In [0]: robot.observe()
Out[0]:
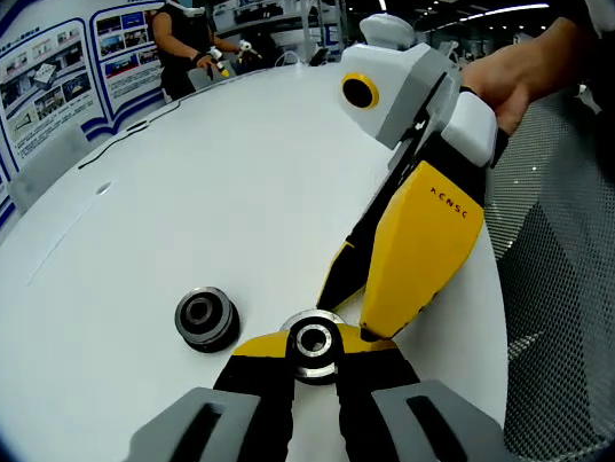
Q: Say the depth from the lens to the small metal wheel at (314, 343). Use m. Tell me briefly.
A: About 0.13 m.
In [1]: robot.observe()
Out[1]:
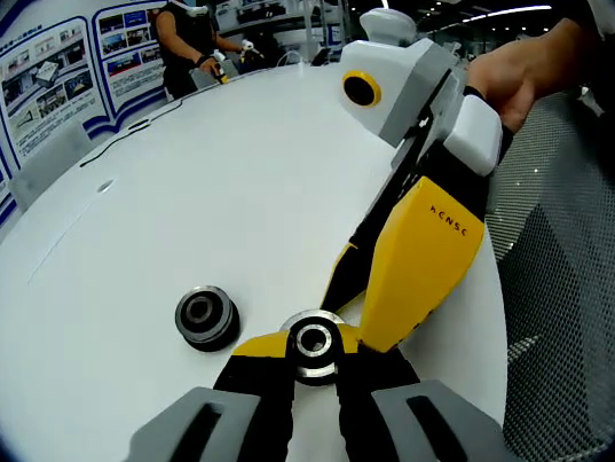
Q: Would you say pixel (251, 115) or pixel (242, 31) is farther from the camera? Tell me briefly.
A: Probably pixel (242, 31).
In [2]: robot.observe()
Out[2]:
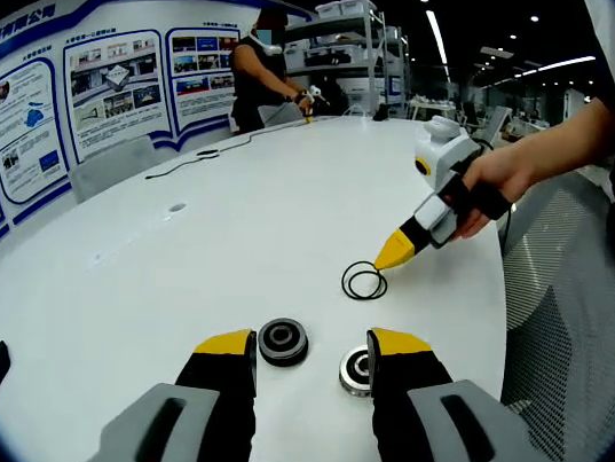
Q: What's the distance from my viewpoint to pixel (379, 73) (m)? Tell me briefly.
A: 2.36 m or so.
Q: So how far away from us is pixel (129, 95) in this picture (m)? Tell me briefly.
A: It's about 1.40 m away.
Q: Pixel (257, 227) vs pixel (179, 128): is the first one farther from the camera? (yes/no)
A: no
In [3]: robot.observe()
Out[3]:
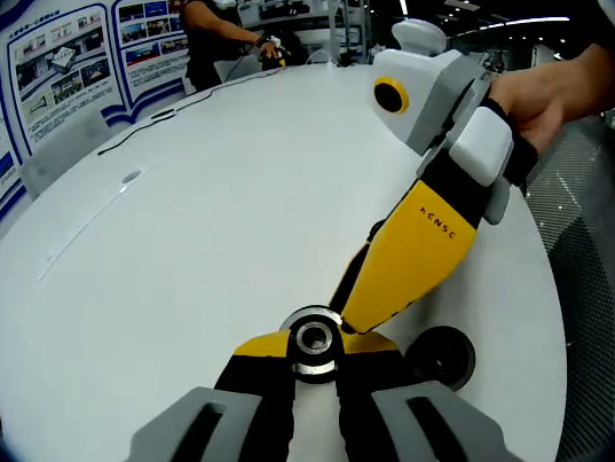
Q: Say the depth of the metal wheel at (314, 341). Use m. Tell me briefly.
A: The metal wheel at (314, 341) sits about 0.12 m away.
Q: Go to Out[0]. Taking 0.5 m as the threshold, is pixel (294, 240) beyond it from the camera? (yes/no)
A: no
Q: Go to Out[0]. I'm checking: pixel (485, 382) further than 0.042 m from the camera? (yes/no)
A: yes
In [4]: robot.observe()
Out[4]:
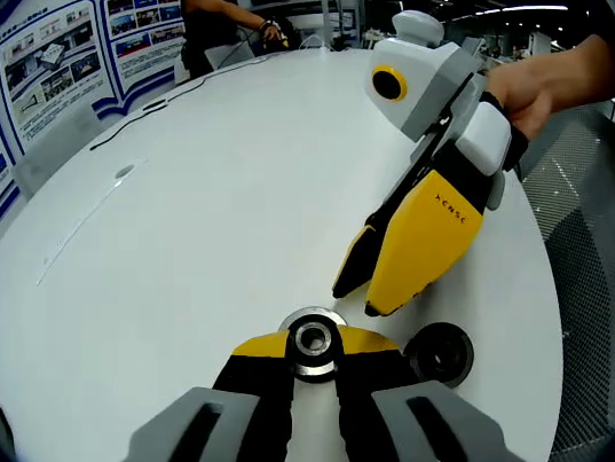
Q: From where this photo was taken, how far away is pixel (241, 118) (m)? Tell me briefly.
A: It's 0.40 m away.
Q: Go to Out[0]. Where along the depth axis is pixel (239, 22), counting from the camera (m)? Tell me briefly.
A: The depth is 1.73 m.
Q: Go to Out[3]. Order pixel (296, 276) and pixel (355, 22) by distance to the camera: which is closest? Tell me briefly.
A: The closer one is pixel (296, 276).
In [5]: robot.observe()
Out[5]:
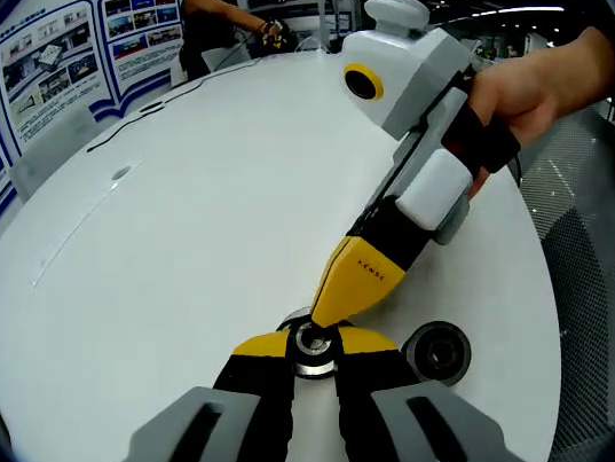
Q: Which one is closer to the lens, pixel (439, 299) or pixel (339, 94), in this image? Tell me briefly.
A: That would be pixel (439, 299).
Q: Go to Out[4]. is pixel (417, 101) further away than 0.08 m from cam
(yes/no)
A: yes
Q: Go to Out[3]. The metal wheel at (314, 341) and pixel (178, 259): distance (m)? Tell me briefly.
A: roughly 0.15 m
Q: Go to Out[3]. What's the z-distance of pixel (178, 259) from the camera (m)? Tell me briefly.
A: I'd estimate 0.20 m.
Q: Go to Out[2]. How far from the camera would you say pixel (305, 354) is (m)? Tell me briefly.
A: Estimated at 0.19 m.
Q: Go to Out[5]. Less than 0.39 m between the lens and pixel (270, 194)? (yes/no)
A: yes
